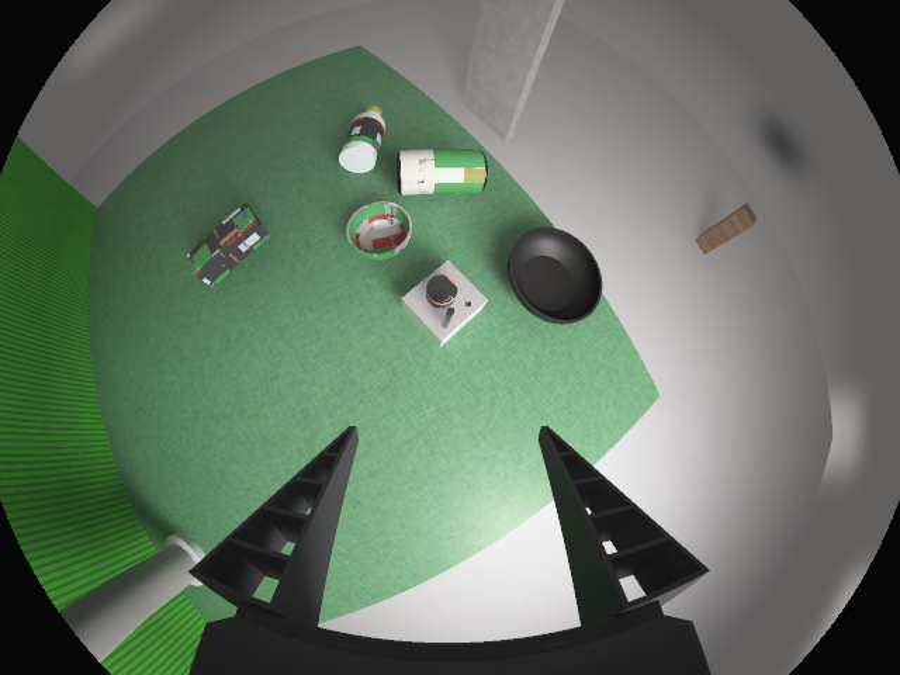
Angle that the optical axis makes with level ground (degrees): 77°
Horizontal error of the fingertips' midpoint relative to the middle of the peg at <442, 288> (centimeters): 13 cm
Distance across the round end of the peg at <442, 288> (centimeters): 3 cm
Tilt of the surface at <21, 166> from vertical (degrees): 0°
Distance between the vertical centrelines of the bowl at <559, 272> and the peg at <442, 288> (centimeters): 15 cm
